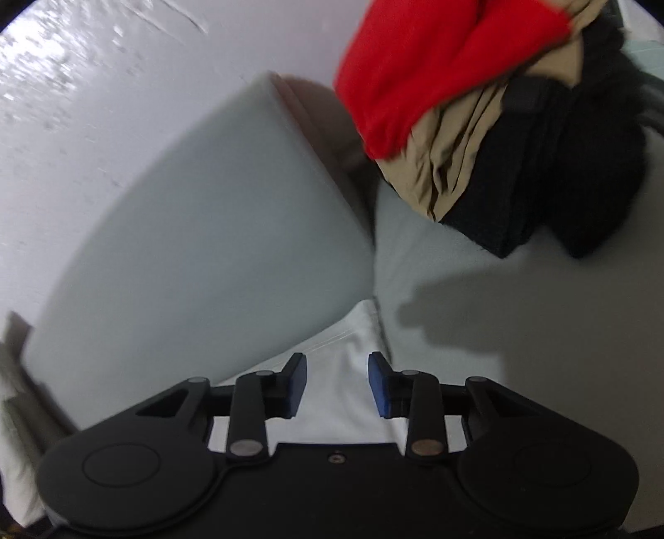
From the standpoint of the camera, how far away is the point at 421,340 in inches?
8.84

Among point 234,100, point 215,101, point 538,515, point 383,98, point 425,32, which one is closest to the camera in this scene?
point 538,515

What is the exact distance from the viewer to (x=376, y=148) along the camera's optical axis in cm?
19.9

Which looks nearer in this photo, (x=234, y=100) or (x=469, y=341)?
(x=469, y=341)

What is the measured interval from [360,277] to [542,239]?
17.6 cm

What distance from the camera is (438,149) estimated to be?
0.539 ft

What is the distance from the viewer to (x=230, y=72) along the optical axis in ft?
0.939

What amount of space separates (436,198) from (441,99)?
6.6 cm

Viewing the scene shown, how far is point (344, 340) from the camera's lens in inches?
11.94

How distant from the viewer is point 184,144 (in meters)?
0.261

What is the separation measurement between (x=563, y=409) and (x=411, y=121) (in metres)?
0.186

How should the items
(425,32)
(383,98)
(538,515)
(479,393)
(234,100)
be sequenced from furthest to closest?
(234,100)
(383,98)
(425,32)
(479,393)
(538,515)

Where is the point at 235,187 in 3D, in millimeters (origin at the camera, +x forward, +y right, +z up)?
(269, -102, 96)

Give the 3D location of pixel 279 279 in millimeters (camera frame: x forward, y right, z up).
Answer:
(304, -62, 9)

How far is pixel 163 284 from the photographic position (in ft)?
1.039

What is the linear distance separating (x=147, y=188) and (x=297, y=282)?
0.661ft

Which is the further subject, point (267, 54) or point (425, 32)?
point (267, 54)

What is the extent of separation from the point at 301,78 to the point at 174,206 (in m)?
0.210

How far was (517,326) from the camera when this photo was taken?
15.8 centimetres

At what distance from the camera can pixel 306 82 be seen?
0.308 metres

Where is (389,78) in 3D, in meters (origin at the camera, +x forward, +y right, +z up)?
(0.172, 0.032, 0.142)

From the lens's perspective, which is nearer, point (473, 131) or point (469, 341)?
point (473, 131)

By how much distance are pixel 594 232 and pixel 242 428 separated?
7.19 inches
